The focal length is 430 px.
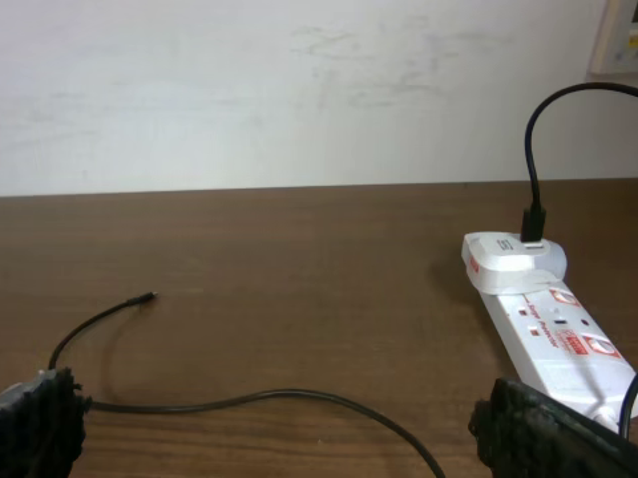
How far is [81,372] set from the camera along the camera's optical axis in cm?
32.2

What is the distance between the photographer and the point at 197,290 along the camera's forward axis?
413mm

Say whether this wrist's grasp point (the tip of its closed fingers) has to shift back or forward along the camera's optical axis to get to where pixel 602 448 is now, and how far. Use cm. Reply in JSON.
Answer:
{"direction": "back", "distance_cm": 2.8}

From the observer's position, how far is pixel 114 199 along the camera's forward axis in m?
0.61

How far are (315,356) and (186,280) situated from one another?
16.7 centimetres

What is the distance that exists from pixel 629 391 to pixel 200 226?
43.8 cm

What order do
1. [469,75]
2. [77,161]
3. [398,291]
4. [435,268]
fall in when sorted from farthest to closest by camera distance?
[77,161], [469,75], [435,268], [398,291]

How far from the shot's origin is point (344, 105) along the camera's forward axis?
56.9 cm

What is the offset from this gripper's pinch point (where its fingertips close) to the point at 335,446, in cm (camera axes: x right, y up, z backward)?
(1.8, -9.5, -17.5)

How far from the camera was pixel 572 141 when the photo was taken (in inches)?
23.18

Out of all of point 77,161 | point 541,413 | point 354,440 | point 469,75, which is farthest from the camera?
point 77,161

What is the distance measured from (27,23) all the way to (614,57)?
2.347 feet

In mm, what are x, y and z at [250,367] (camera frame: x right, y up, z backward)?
(-53, -98, -327)

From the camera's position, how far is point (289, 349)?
1.127ft

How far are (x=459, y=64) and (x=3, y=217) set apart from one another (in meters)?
0.64

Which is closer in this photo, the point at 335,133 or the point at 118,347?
the point at 118,347

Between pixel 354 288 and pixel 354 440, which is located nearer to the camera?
pixel 354 440

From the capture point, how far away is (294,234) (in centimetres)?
50.6

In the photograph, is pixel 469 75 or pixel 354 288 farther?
pixel 469 75

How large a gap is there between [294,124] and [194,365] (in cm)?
36.5

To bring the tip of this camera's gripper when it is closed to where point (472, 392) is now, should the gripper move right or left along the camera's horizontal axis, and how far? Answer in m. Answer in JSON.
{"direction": "right", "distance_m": 0.113}

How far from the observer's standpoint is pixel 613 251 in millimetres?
459

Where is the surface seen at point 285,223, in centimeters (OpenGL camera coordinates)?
(-4.3, 1.9, -53.0)

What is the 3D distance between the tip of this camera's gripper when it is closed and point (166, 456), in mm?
215

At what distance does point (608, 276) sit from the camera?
0.42 metres

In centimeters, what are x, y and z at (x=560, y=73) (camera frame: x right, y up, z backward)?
(29.3, 20.2, -54.7)

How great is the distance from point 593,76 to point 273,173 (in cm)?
41.5
